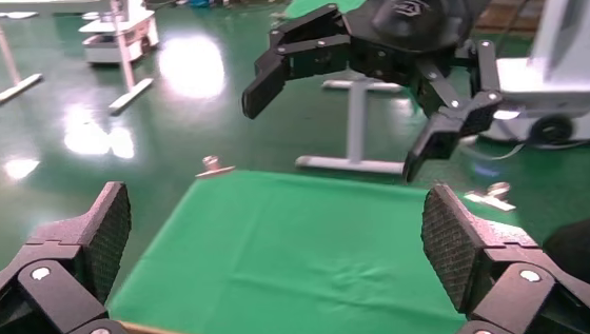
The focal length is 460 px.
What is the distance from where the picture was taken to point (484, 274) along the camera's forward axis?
0.123m

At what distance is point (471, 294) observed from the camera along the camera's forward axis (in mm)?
128

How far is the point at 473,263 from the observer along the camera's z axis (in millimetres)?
125

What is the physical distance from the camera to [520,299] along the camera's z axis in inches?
3.97
